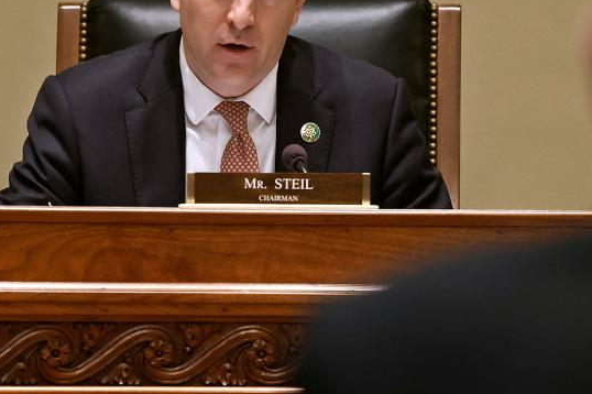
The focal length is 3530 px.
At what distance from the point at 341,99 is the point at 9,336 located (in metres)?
2.59

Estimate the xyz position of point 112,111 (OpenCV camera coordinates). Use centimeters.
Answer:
(-35, -16, 677)

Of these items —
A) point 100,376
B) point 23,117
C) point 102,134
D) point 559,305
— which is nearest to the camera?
point 559,305

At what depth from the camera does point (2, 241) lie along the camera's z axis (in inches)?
176

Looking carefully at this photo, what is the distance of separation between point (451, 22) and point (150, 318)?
2.98m

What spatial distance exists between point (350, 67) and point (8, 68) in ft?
6.98

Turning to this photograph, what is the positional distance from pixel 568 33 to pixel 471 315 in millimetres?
7492

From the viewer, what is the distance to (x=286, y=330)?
14.7 ft

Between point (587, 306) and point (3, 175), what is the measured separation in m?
7.48

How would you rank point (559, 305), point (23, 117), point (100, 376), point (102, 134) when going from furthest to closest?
1. point (23, 117)
2. point (102, 134)
3. point (100, 376)
4. point (559, 305)

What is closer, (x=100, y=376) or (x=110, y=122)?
(x=100, y=376)

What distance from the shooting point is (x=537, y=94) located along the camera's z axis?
29.9ft

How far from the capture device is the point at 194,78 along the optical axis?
6.89 metres

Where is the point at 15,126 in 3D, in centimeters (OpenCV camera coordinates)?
(-72, -18, 908)

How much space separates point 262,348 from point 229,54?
7.69 feet

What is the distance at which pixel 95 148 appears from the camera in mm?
6709

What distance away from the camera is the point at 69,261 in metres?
4.48

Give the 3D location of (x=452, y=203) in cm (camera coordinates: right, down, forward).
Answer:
(32, 1, 709)

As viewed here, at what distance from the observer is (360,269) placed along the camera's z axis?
4540 mm

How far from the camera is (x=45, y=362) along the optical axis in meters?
4.41

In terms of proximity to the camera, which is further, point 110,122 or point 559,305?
point 110,122

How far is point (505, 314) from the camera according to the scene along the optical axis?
1691 mm
